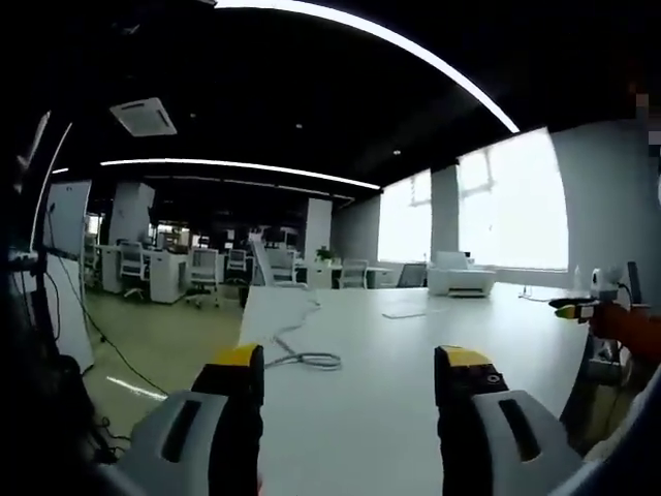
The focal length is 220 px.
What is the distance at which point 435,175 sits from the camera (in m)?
3.52

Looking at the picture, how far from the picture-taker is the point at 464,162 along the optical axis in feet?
9.66

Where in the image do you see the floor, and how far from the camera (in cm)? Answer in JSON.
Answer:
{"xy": [170, 345], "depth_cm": 135.8}

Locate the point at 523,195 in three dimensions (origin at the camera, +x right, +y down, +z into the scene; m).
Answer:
(2.281, -0.669, 2.023)

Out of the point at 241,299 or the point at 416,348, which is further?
the point at 241,299

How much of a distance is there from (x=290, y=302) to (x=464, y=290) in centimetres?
97.7

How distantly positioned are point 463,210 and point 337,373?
11.023 ft

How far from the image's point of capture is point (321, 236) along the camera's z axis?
5882 mm

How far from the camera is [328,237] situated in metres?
5.95

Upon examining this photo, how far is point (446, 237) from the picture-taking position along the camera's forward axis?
3249 mm

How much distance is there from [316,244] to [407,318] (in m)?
5.23

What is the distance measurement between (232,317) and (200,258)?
108.1cm

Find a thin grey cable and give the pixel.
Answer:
(305, 358)

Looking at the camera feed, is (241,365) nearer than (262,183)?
Yes

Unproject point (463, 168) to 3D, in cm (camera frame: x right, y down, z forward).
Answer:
(191.2, -127.8, 297.1)

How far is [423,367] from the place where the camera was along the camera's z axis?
1.068ft

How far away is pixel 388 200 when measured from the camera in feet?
16.06

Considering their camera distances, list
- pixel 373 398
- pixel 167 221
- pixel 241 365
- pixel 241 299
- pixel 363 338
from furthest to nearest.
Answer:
pixel 167 221
pixel 241 299
pixel 363 338
pixel 373 398
pixel 241 365

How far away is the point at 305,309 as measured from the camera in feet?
2.35
